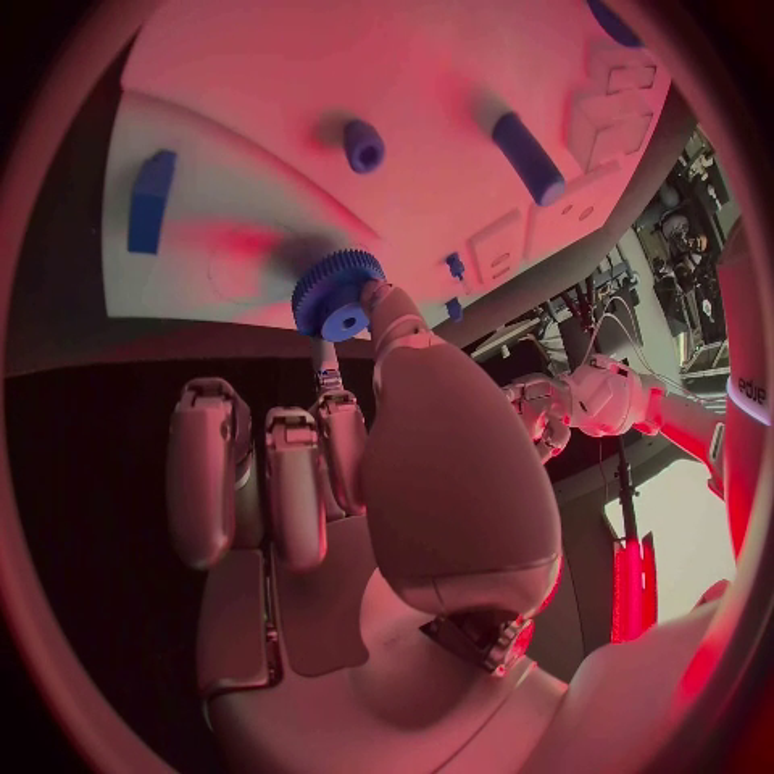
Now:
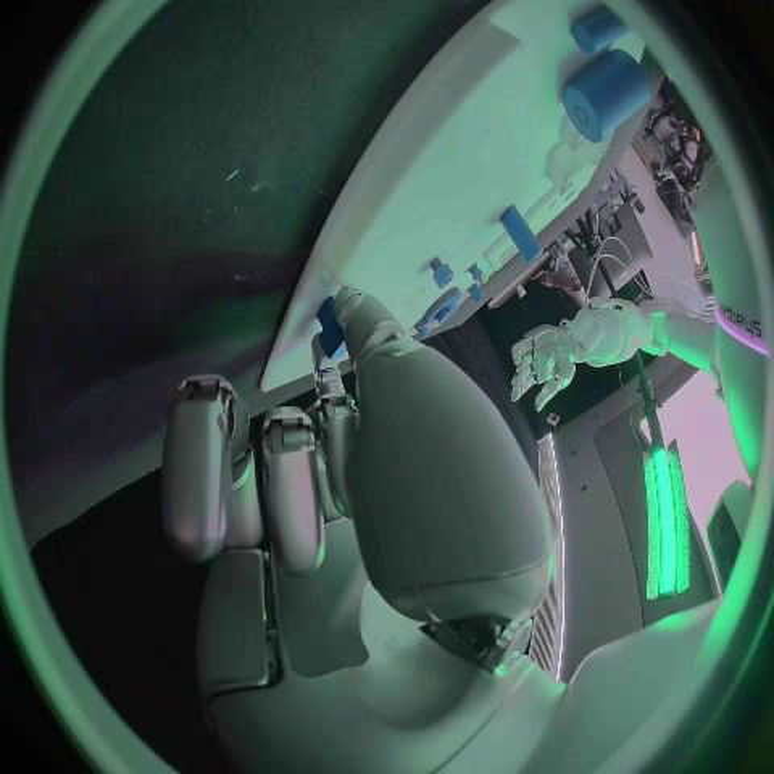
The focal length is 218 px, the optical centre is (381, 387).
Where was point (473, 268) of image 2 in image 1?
[452, 256]
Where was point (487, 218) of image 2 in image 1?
[469, 103]
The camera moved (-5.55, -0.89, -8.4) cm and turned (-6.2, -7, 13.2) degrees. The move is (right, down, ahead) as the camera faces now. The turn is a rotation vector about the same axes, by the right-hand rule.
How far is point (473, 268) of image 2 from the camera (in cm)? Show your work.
Match in image 1: (452, 256)
Lens distortion: too large to triangulate
Depth ≈ 24.3 cm
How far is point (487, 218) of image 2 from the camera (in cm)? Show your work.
Match in image 1: (469, 103)
Lens distortion: too large to triangulate
Depth ≈ 12.4 cm
